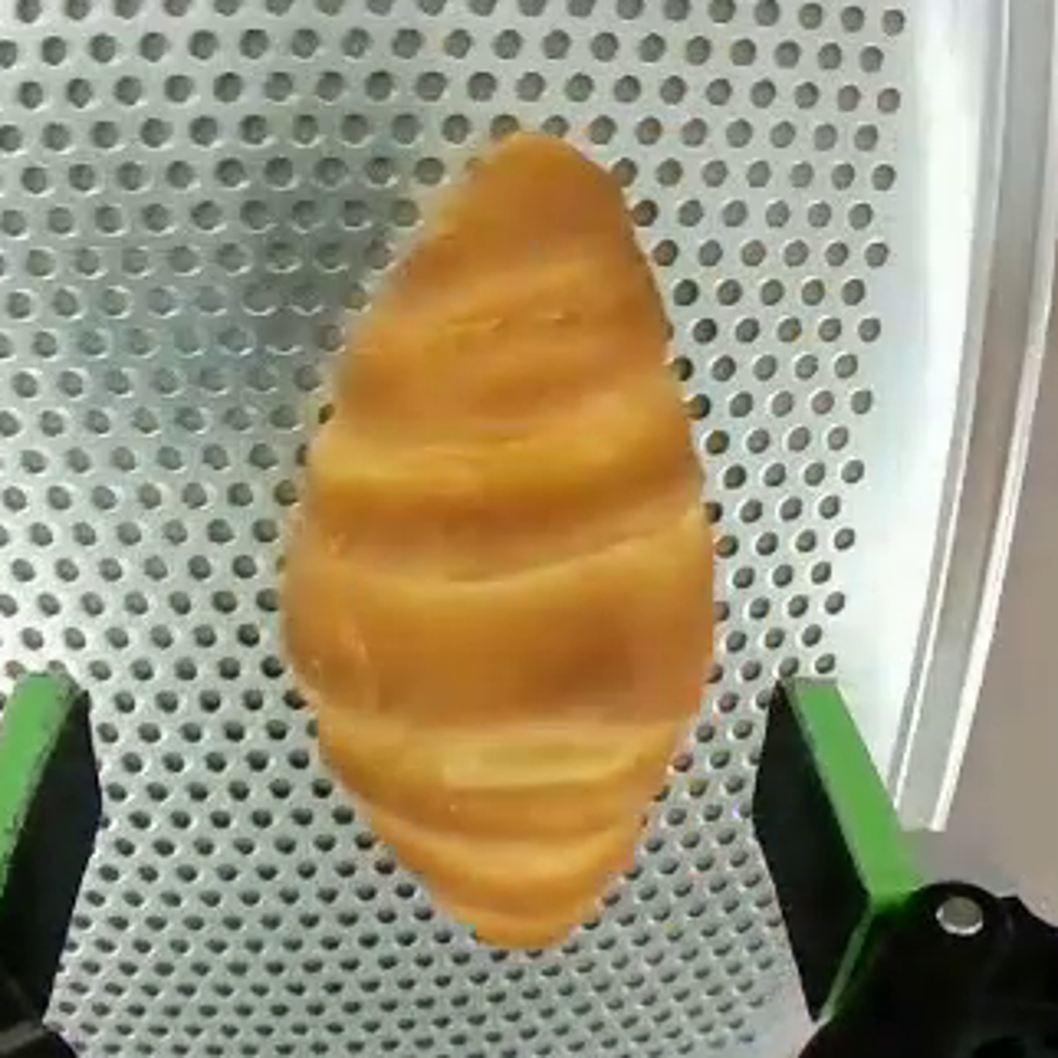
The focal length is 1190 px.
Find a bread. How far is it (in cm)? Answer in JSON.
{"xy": [501, 556], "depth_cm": 16.6}
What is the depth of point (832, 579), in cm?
22.2
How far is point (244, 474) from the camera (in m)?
0.205
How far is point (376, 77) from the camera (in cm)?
19.1
